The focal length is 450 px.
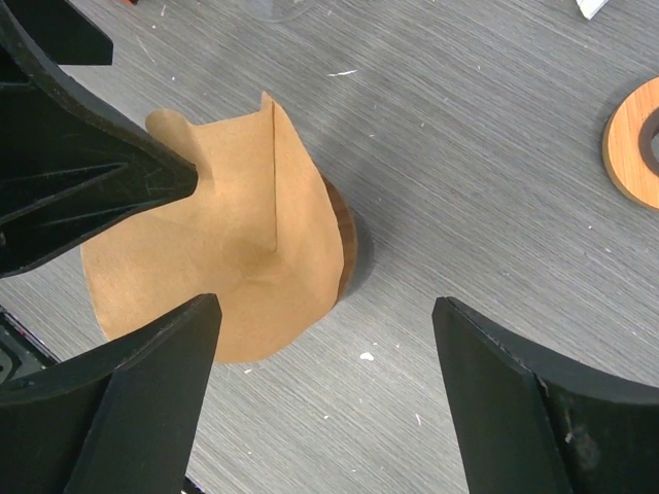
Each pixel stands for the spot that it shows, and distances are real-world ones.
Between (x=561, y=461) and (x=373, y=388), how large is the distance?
12.26 inches

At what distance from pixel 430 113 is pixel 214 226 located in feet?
0.825

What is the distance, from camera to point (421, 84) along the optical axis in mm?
368

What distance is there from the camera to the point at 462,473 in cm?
35.1

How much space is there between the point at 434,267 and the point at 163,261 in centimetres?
23.8

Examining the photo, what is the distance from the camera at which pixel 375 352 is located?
369 millimetres

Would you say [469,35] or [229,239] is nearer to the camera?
[229,239]

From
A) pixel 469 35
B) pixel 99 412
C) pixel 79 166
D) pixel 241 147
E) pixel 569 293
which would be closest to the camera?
pixel 99 412

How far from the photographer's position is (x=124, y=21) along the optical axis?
429 millimetres

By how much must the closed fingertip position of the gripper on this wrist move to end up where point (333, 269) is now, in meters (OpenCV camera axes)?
(0.003, -0.012, 0.008)

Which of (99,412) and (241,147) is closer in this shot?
(99,412)

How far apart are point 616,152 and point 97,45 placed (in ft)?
1.093

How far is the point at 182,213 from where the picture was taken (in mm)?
180

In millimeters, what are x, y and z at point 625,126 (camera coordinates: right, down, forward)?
(211, -86, 314)

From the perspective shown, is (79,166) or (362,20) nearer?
(79,166)

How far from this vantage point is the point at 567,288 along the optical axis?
13.40 inches

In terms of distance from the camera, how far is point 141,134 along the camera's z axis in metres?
0.147

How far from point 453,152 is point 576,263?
0.421 ft

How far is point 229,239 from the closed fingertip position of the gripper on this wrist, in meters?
0.050

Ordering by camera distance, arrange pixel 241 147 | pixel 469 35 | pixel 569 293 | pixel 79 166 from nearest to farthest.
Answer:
pixel 79 166
pixel 241 147
pixel 569 293
pixel 469 35

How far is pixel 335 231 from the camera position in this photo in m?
0.155

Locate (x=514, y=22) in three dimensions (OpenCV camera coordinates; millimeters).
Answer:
(148, -180, 355)

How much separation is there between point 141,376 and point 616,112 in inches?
13.91

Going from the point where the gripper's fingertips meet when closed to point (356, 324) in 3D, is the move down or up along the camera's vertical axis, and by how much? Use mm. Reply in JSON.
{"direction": "down", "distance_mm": 45}

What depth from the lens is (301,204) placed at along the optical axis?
0.161 metres

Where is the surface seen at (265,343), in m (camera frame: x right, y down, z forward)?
(-0.023, 0.035, 0.161)

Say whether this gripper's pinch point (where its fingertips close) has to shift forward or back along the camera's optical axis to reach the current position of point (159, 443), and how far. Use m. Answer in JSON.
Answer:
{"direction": "back", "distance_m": 0.048}
